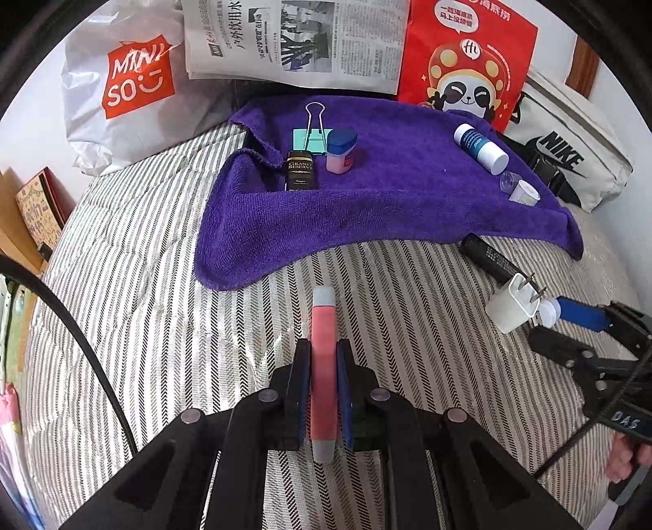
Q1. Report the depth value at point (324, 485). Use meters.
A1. 0.090 meters

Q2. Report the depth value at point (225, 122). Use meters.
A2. 0.274 meters

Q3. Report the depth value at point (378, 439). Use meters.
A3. 0.066 meters

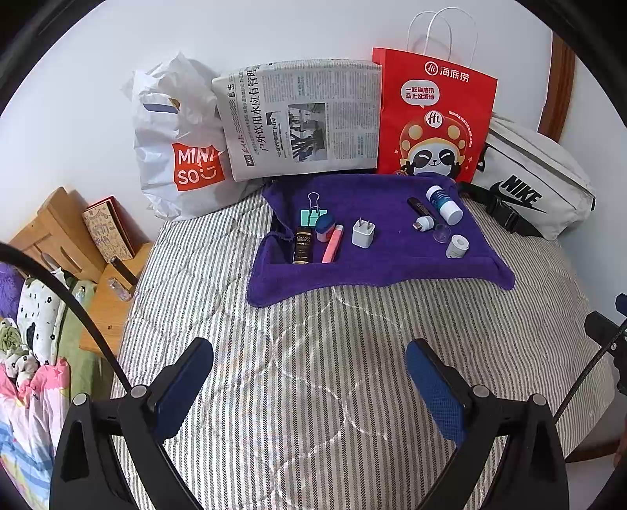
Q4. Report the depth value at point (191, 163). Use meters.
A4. 0.321 meters

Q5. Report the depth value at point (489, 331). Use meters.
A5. 0.251 meters

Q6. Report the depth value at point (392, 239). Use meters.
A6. 0.352 meters

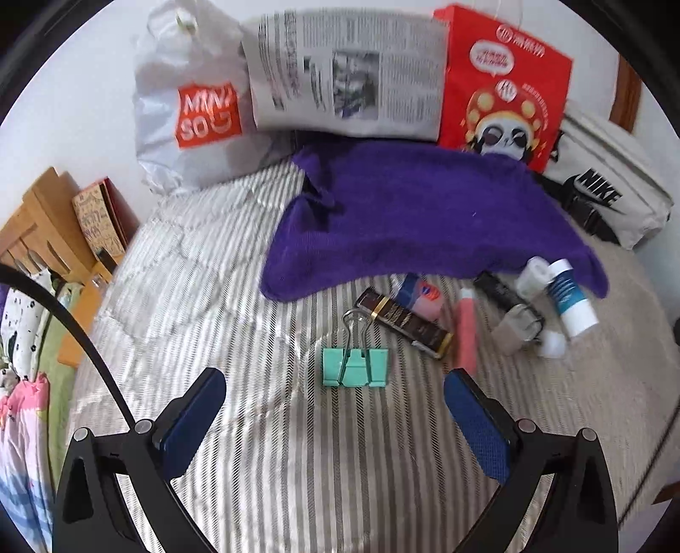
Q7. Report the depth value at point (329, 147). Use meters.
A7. 0.313 meters

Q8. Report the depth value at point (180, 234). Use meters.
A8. 0.271 meters

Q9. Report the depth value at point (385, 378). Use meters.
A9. 0.161 meters

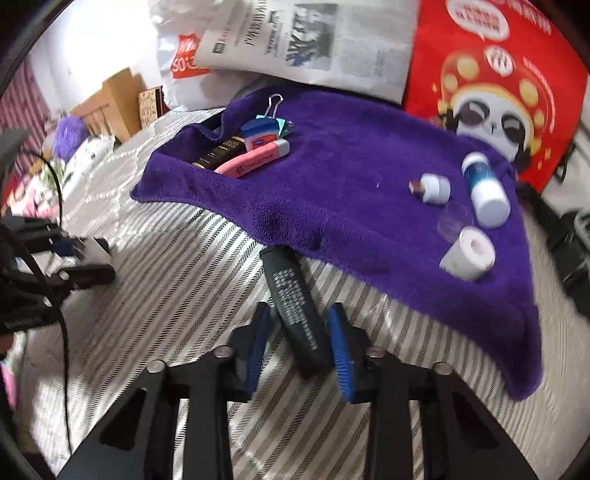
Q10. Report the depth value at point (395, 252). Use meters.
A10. 0.105 meters

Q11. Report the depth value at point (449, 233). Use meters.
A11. 0.151 meters

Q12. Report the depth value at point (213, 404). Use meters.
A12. 0.051 meters

